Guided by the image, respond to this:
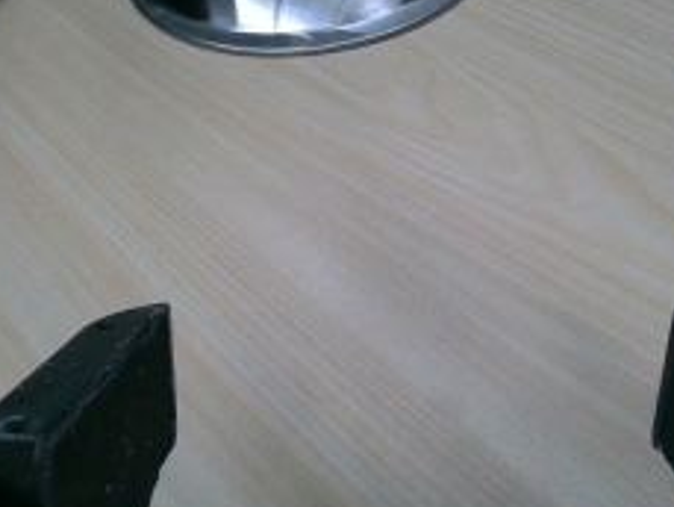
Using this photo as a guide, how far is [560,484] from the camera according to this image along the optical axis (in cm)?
12.6

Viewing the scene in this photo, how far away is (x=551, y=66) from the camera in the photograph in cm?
21.0

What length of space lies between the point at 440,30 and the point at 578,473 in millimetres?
159

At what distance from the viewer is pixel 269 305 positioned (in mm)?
160

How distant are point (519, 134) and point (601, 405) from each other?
8.8 cm

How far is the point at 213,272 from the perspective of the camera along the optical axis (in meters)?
0.17

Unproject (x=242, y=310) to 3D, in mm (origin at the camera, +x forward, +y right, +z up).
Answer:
(160, -23, -14)

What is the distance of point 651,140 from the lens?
185 mm

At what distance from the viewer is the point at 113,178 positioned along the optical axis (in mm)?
195

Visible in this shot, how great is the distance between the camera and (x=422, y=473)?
0.13 m

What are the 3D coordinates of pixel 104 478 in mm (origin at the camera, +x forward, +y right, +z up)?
(71, -26, -25)

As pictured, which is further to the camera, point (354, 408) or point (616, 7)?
point (616, 7)

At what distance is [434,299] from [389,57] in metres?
0.10

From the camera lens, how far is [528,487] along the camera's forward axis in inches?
4.97

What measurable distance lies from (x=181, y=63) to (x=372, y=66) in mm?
67

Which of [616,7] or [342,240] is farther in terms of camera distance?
[616,7]

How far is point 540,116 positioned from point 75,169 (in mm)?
143

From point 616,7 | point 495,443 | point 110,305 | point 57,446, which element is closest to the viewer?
point 57,446

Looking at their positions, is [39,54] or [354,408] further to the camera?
[39,54]

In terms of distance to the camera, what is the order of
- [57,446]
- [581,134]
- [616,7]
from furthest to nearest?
[616,7] > [581,134] > [57,446]

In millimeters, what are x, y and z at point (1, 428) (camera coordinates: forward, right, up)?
(61, -32, -17)

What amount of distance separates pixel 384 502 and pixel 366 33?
0.16 m

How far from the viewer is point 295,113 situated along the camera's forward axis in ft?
0.68
